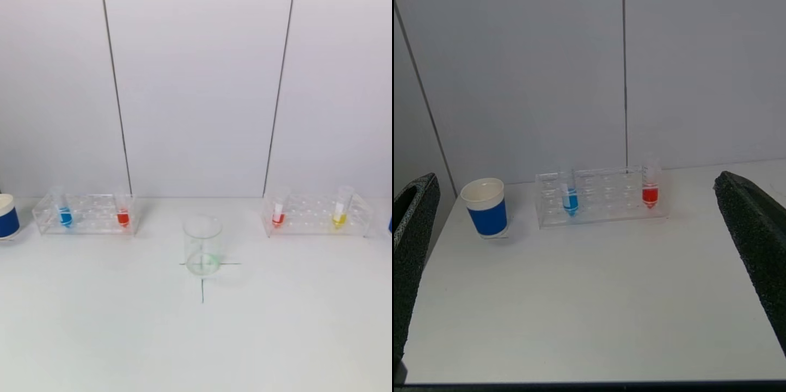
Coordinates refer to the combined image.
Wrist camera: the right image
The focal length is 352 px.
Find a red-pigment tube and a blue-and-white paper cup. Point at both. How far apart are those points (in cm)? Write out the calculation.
Red-pigment tube: at (650, 194), depth ≈ 63.1 cm
Blue-and-white paper cup: at (487, 208), depth ≈ 62.5 cm
Offset across the image ≈ 29.4 cm
Depth offset = 63.1 - 62.5 = 0.6 cm
Distance = √(offset across the image² + depth offset²) = √(29.4² + 0.6²) = 29.4 cm
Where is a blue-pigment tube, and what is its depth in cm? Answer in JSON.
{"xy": [569, 200], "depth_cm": 66.3}
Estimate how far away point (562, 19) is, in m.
0.632
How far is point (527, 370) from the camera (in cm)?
43.2
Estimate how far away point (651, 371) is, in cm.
41.2
